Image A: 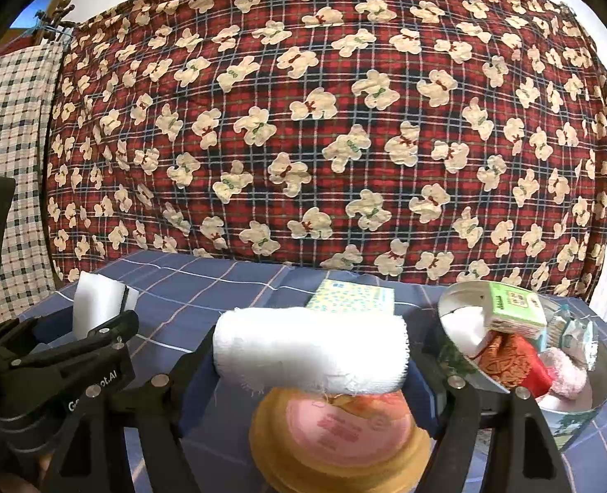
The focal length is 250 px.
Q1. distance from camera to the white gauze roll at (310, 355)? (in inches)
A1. 3.4 inches.

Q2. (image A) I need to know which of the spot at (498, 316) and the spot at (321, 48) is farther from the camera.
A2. The spot at (321, 48).

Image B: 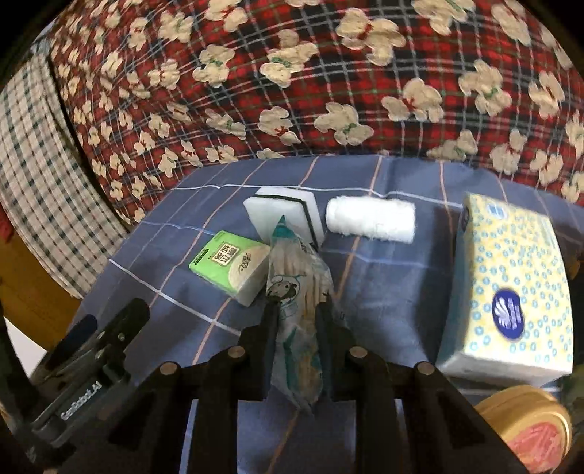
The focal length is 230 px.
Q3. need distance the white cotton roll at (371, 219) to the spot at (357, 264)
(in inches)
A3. 1.5 inches.

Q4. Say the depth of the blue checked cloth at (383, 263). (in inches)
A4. 6.7 inches.

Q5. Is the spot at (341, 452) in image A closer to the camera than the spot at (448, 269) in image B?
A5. Yes.

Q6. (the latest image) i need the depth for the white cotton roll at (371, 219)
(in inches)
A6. 7.0 inches.

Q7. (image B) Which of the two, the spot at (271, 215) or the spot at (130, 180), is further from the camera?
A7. The spot at (130, 180).

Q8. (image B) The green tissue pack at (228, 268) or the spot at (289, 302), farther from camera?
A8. The green tissue pack at (228, 268).

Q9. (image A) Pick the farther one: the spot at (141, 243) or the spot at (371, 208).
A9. The spot at (141, 243).

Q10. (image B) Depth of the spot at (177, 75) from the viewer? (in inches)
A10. 9.2 inches.

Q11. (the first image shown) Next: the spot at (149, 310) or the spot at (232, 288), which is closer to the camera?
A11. The spot at (149, 310).

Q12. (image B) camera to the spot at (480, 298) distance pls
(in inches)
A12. 3.2 inches.

